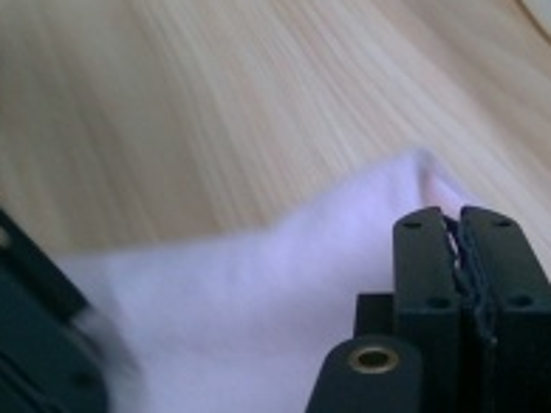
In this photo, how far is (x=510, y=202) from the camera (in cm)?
16.0

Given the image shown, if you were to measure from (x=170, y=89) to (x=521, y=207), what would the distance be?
106mm

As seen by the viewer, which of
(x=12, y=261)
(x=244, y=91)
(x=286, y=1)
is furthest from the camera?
(x=286, y=1)

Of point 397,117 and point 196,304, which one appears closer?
point 196,304

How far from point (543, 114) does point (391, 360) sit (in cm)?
14.2

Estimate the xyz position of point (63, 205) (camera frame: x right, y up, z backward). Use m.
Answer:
(-0.051, 0.000, -0.166)

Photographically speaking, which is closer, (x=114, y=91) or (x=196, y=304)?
(x=196, y=304)

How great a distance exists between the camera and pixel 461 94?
18.2 cm

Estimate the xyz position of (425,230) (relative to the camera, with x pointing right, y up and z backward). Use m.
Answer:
(0.021, -0.003, -0.084)

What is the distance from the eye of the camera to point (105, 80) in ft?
0.624

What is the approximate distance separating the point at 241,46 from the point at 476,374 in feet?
0.492

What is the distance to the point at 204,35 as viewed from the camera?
0.200 meters

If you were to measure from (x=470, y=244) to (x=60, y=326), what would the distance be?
0.221 feet

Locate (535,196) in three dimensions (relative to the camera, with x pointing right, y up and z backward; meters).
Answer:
(0.072, 0.003, -0.160)

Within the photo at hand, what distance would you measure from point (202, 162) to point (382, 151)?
0.162 ft

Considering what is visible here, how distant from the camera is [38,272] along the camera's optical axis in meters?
0.110

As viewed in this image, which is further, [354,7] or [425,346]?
[354,7]

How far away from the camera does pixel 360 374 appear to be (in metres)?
0.060

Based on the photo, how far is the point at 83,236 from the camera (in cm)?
16.1

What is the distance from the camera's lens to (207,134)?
0.178 m

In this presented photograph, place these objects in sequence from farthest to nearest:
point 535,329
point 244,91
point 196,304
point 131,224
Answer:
point 244,91, point 131,224, point 196,304, point 535,329

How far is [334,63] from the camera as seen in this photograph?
192 millimetres
